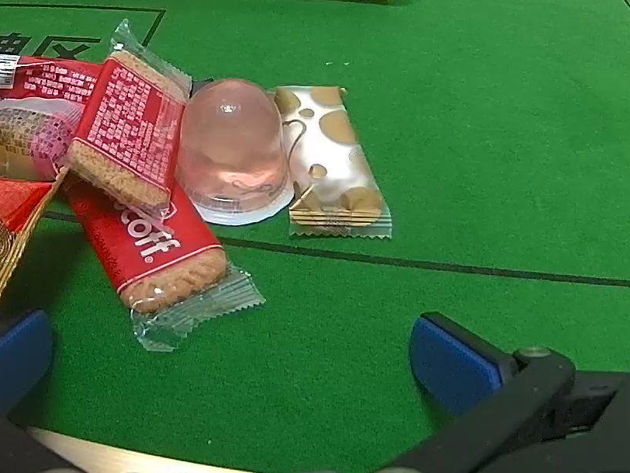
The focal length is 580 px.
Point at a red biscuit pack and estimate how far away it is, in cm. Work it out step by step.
Position in the image: (168, 270)
Opposite edges: (105, 272), (203, 221)
Span in pixels = √((203 − 105)² + (272 − 221)²) = 110 px
Actual span ≈ 3.4 cm
Distance from the camera = focal length × actual span / span in pixels = 580 × 3.4 / 110 = 17.9 cm
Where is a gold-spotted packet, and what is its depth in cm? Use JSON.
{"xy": [337, 199], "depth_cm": 18.2}
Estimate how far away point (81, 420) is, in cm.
14.0
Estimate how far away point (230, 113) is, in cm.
18.3
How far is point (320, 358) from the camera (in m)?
0.15
